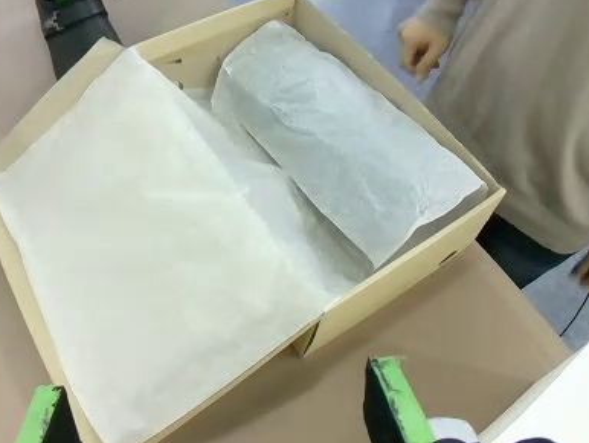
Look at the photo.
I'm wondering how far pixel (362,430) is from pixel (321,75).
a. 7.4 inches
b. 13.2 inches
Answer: b.
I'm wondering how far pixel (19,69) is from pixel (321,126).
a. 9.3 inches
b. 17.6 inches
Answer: b.
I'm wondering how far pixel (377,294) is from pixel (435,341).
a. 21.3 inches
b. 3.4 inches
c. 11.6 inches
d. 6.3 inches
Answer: b.
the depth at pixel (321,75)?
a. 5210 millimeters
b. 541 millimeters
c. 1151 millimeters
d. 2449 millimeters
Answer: b.
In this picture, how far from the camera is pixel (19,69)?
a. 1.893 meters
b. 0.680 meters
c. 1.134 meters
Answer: b.
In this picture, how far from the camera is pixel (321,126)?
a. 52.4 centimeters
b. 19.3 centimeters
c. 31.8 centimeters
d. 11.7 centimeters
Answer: a.
